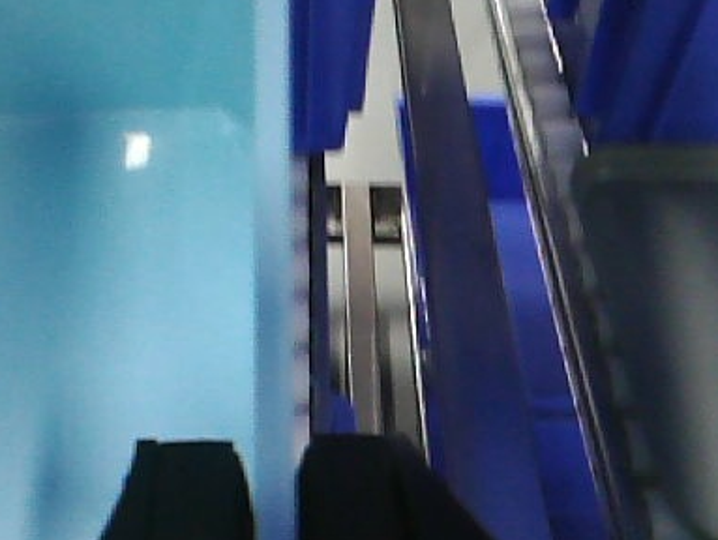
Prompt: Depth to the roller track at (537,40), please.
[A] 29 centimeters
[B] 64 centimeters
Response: [B]

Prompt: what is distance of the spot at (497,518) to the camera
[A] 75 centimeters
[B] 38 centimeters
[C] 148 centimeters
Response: [B]

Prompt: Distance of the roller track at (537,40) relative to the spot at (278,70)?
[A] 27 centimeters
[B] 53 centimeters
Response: [B]

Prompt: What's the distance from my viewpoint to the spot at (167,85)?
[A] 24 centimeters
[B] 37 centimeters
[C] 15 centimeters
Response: [A]

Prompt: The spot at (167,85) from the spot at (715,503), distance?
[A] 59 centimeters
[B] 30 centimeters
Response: [B]

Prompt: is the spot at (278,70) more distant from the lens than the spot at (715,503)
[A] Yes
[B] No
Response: [B]

